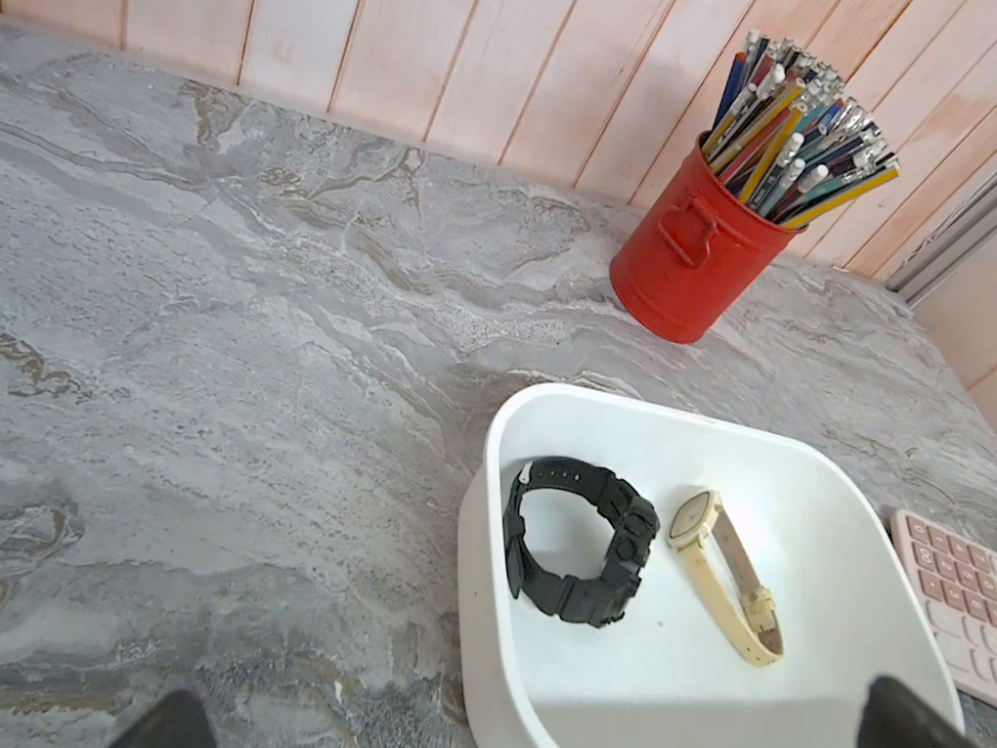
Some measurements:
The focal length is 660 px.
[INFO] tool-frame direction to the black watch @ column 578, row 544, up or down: down
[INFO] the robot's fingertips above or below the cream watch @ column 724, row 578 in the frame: below
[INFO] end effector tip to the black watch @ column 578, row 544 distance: 25 centimetres
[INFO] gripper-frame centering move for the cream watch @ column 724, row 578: 11 centimetres to the right, 19 centimetres down
